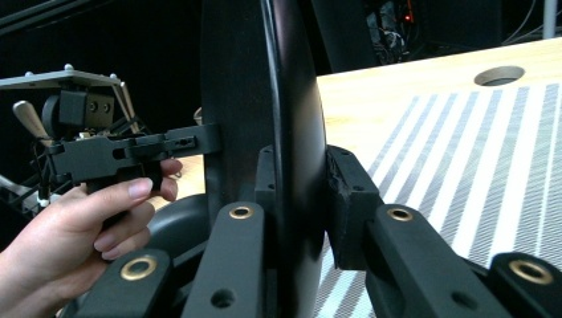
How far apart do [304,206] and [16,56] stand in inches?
49.35

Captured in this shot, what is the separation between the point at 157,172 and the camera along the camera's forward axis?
0.25 meters

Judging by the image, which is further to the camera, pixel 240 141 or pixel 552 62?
pixel 552 62

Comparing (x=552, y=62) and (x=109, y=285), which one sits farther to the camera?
(x=552, y=62)

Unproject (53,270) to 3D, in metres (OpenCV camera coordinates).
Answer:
(-0.181, 0.090, 0.229)

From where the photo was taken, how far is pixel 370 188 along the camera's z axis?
75 mm

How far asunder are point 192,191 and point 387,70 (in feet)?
1.28

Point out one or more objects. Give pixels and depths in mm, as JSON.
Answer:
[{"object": "plate", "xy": [239, 80], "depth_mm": 191}]

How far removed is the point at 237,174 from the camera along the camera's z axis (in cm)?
20.9

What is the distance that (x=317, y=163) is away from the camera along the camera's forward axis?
0.08m

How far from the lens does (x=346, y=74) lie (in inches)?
22.51

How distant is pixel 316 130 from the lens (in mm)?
80

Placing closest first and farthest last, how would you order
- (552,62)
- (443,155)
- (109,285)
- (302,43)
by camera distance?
(109,285) → (302,43) → (443,155) → (552,62)

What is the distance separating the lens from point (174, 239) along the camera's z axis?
342mm

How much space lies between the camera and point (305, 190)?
0.07 m

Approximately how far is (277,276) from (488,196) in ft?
0.76

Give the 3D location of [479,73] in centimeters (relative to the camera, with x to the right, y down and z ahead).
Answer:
(26.1, -11.2, 37.4)

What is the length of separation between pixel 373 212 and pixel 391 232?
0.033ft
